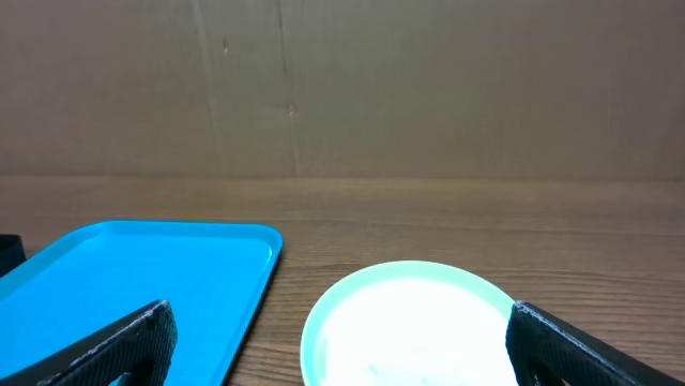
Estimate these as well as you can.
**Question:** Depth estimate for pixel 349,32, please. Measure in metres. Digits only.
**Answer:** 0.541

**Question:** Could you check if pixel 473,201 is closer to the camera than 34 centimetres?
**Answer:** No

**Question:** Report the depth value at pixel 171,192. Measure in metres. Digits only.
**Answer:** 0.617

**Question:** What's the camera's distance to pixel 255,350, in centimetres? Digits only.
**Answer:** 30.7

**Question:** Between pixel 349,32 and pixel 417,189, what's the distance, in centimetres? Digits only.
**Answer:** 27.4

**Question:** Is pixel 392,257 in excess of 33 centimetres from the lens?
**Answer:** Yes

